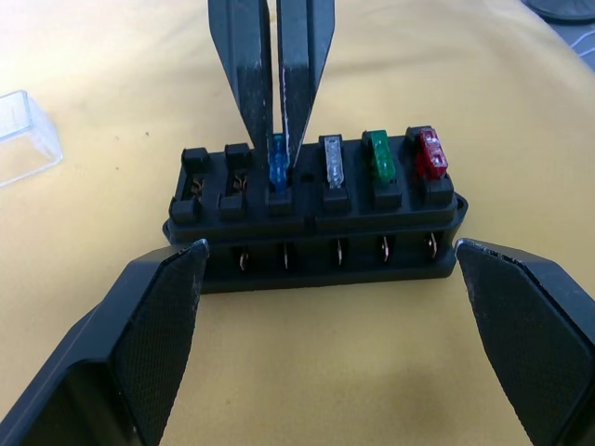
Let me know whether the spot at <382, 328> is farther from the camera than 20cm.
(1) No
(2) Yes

1

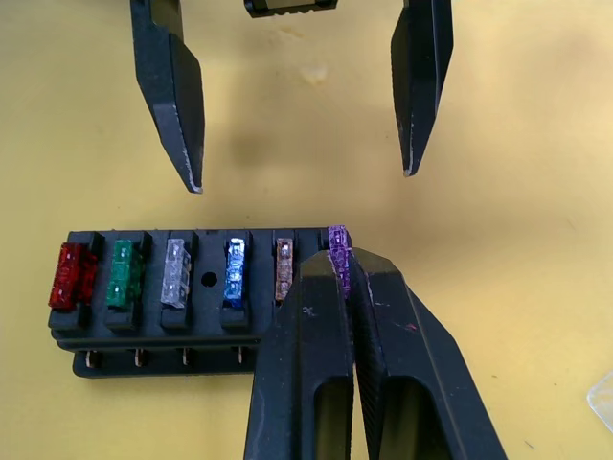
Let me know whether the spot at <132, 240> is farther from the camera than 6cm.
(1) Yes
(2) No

1

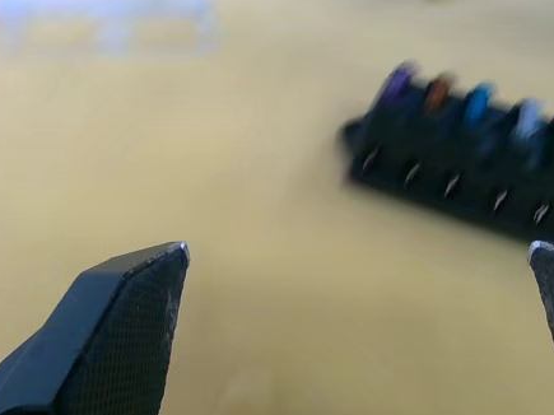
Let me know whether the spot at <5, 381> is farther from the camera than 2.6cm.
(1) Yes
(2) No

1

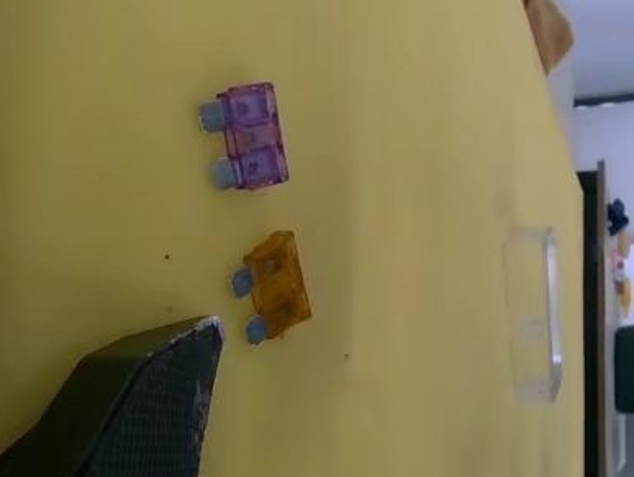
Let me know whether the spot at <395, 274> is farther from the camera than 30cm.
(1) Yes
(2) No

2

